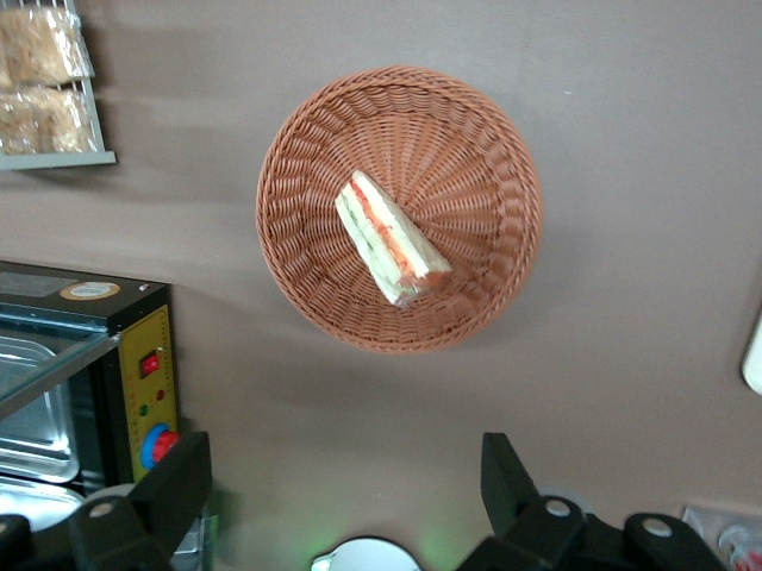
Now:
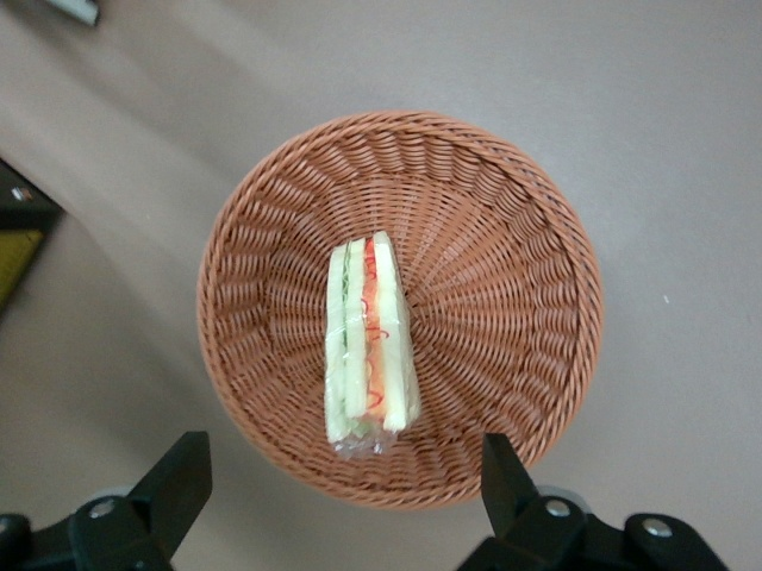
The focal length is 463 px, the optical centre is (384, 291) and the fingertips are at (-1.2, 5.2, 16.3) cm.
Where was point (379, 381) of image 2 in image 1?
[400, 254]
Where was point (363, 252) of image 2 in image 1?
[353, 190]
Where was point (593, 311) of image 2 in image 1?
[529, 175]
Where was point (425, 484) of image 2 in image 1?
[462, 320]
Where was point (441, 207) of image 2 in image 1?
[411, 129]
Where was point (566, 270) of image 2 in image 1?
[505, 153]
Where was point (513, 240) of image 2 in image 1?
[467, 141]
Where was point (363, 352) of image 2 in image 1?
[383, 245]
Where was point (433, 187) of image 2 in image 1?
[402, 117]
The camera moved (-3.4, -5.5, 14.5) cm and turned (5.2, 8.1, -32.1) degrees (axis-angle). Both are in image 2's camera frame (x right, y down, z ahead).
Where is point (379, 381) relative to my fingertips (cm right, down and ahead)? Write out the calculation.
In image 1: (400, 254)
Lens distortion: small
With the camera's turn undone = (400, 254) rotated by (-5.2, -8.1, 32.1) degrees = (344, 290)
Disparity in y = 290 - 381 = -91 px
Pixels from centre = 290 - 291 = -1 px
Depth = (focal length * move down - pixels from centre * move ahead) / disparity = (463 * (-5.5) - (-1) * 14.5) / (-91) = (-2546.5 - (-14.5)) / (-91) = -2532 / (-91) = 27.8 cm
Right of the camera = (x - centre x) * depth / focal length = (379 - 384) * 27.8 / 463 = -0.3 cm
Down from the camera = (y - centre y) * depth / focal length = (381 - 291) * 27.8 / 463 = 5.4 cm
From the fingertips = (right, down, depth) - fingertips = (-0.3, 5.4, 27.8) - (-1.2, 5.2, 16.3) = (0.9, 0.2, 11.5) cm
Between the fingers? no
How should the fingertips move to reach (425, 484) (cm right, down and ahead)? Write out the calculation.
In image 1: (462, 320)
Lens distortion: small
With the camera's turn undone = (462, 320) rotated by (-5.2, -8.1, 32.1) degrees = (361, 379)
Disparity in y = 379 - 484 = -105 px
Pixels from centre = 379 - 291 = 88 px
Depth = (focal length * move down - pixels from centre * move ahead) / disparity = (463 * (-5.5) - 88 * 14.5) / (-105) = (-2546.5 - 1276) / (-105) = -3822.5 / (-105) = 36.4 cm
Right of the camera = (x - centre x) * depth / focal length = (425 - 384) * 36.4 / 463 = 3.2 cm
Down from the camera = (y - centre y) * depth / focal length = (484 - 291) * 36.4 / 463 = 15.2 cm
From the fingertips = (right, down, depth) - fingertips = (3.2, 15.2, 36.4) - (-1.2, 5.2, 16.3) = (4.4, 10.0, 20.1) cm
Between the fingers? no
